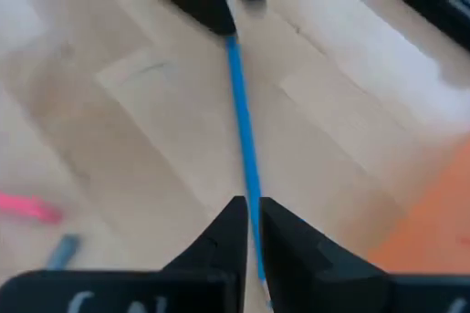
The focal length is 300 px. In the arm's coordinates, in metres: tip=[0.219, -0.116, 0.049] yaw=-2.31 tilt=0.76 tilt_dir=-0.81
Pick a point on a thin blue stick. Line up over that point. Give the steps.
Thin blue stick: at (233, 46)
Where the gripper would land: (230, 239)
Gap right in the image: about 0.002 m
Gap up in the image: about 0.139 m
Image right, in the arm's axes = (cos(yaw), sin(yaw)) = (cos(-2.31), sin(-2.31)) = (-0.674, -0.739)
Image up, in the arm's axes = (-sin(yaw), cos(yaw)) = (0.739, -0.674)
Move = gap right * image right + gap up * image up = 0.002 * (-0.674, -0.739) + 0.139 * (0.739, -0.674) = (0.101, -0.095) m
Goal = tip + move = (0.219, -0.116) + (0.101, -0.095) = (0.320, -0.211) m
Length of the move = sqrt(0.101^2 + (-0.095)^2) = 0.139 m
Already lined up (within 0.02 m)? 0.139 >= 0.02, so no
